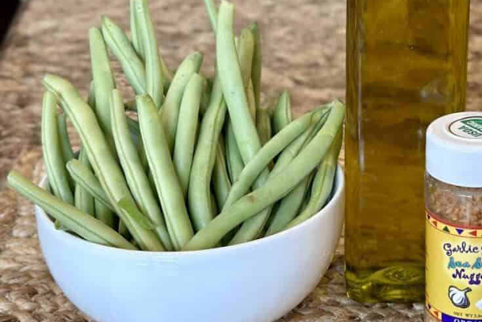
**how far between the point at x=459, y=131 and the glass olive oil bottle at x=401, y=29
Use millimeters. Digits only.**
64

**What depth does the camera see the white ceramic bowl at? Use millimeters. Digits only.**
680

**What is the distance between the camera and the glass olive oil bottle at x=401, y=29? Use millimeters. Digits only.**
728

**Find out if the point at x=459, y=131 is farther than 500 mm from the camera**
Yes

